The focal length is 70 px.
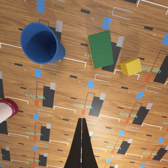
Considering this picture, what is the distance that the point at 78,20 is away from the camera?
0.776 feet

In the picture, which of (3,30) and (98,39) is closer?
(98,39)

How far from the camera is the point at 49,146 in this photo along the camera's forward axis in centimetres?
40.1

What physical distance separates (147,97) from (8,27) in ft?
1.90

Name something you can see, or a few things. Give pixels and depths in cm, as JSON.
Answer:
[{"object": "sponge", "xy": [100, 49], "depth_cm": 23.0}, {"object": "cup", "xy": [41, 44], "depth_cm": 21.1}, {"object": "block", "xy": [131, 67], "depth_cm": 23.4}]

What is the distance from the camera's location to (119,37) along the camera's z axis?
0.25m

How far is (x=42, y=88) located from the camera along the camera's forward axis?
1.001 ft

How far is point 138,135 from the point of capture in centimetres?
37.0

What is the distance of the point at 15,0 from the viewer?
224 millimetres

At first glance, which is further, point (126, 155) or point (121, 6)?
point (126, 155)

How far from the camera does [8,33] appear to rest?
0.25 meters

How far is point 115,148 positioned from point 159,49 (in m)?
0.50

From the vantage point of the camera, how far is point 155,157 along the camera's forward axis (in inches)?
16.32

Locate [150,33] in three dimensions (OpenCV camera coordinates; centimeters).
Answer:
(22.0, -16.8, 24.4)

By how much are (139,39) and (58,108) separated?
408 mm

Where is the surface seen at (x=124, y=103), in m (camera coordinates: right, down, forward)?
(0.176, 0.087, 0.321)

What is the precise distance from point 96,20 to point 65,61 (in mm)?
169

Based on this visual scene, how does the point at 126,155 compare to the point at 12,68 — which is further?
the point at 126,155
